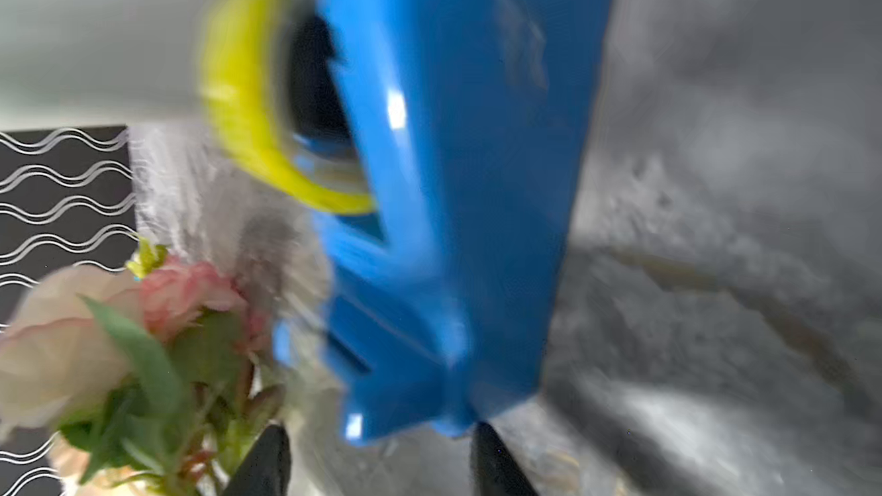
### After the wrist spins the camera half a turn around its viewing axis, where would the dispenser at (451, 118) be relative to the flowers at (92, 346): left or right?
left

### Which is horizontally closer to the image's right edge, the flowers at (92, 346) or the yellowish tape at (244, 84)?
the yellowish tape

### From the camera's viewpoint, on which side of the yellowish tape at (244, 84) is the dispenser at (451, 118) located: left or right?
right

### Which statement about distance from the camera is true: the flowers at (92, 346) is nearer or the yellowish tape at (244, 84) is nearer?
the yellowish tape is nearer

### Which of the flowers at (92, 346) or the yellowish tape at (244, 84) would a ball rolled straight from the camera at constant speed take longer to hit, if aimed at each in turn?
the flowers

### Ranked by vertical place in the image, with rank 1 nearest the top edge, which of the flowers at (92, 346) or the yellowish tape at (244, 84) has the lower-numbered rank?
the yellowish tape

